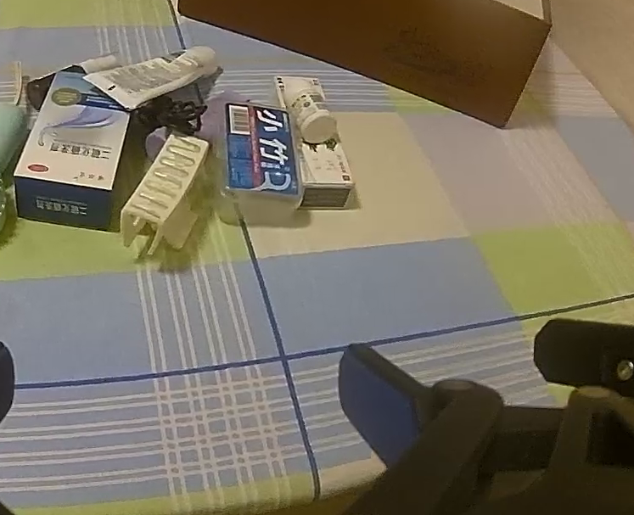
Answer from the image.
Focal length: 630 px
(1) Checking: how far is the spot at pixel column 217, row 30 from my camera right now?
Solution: 57.6 cm
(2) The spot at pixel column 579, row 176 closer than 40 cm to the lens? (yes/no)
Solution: No
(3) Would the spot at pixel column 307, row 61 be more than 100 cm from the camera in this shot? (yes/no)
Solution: No
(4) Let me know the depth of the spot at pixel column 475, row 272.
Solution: 45.2 cm
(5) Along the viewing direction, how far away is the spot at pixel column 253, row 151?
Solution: 42.0 cm
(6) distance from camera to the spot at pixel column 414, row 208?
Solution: 47.8 cm
